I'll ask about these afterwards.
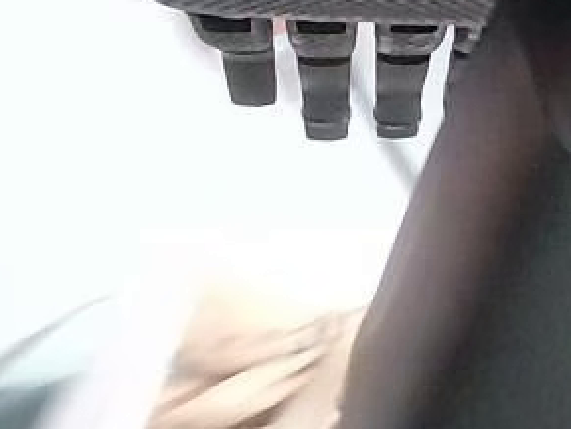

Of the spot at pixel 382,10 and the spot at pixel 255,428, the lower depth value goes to the spot at pixel 382,10.
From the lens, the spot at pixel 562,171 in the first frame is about 5 cm away.
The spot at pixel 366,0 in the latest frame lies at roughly 8 cm from the camera.
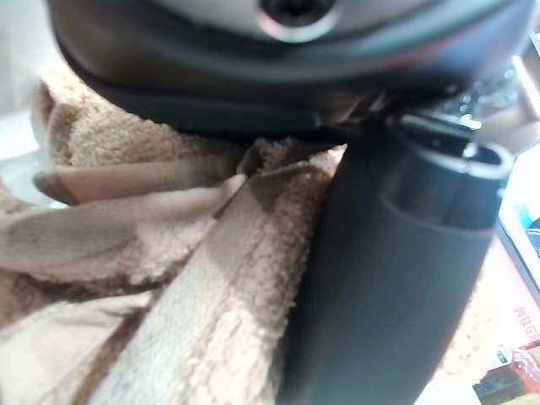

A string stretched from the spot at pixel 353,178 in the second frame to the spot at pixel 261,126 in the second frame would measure 3 cm.
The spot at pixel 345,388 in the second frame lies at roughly 7 cm from the camera.
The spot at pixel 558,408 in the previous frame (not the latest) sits 6 cm from the camera.
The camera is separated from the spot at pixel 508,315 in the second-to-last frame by 6 cm.
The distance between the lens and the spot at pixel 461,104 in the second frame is 6 cm.
